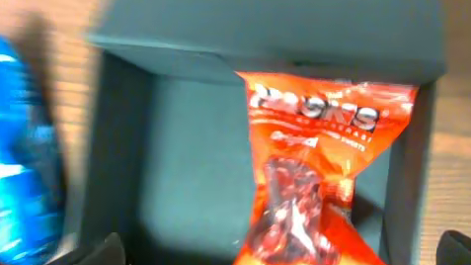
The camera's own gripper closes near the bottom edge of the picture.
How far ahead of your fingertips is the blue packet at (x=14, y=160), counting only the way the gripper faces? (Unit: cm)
13.7
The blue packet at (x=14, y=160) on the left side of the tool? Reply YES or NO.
YES
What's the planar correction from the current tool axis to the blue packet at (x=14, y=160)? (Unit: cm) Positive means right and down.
(-19.7, 4.2)
